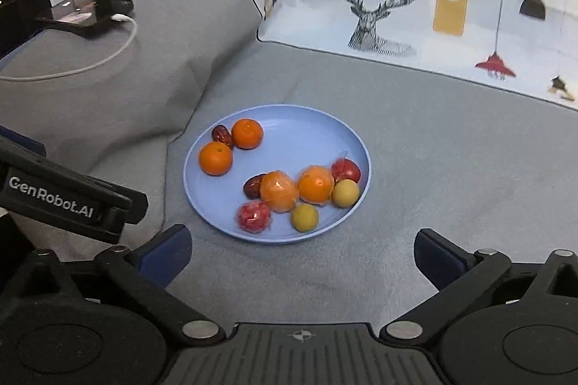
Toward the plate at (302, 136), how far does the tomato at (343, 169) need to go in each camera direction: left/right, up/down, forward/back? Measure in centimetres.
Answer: 4.2cm left / 3.6cm up / 6.4cm forward
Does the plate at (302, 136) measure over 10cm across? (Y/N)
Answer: Y
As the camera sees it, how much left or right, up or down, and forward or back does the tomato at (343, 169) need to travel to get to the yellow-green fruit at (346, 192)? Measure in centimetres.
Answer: 0.0cm right / 2.1cm down / 2.2cm back
